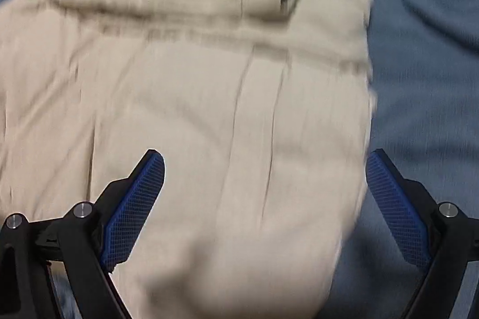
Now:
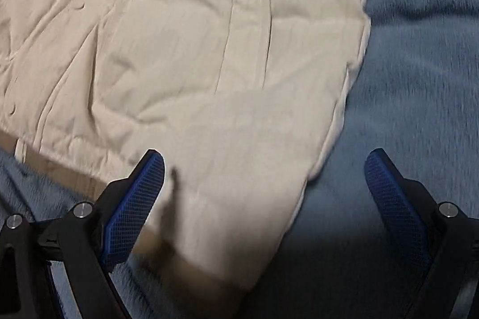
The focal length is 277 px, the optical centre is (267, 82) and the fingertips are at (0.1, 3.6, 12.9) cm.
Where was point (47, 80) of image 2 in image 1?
[44, 174]
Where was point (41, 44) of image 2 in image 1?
[37, 131]
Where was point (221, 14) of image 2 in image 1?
[222, 145]
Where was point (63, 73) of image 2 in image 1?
[60, 172]
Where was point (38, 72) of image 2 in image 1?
[35, 162]
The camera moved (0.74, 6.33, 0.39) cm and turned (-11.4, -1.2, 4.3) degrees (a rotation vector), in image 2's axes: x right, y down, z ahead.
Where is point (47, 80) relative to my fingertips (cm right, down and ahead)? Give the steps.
In image 1: (44, 174)
Lens distortion: too large to triangulate
Estimated depth ≈ 19.9 cm
Right of the camera ≈ -20.6 cm
Down from the camera ≈ -0.2 cm
Offset = (right, down, depth) - fingertips = (-20.6, -0.2, 19.9) - (0.1, 3.6, 12.9) = (-20.7, -3.8, 7.0) cm
Between the fingers? no
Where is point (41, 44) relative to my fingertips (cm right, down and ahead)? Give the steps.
In image 1: (37, 131)
Lens distortion: too large to triangulate
Estimated depth ≈ 21.6 cm
Right of the camera ≈ -23.7 cm
Down from the camera ≈ -4.0 cm
Offset = (right, down, depth) - fingertips = (-23.7, -4.0, 21.6) - (0.1, 3.6, 12.9) = (-23.8, -7.6, 8.7) cm
Between the fingers? no
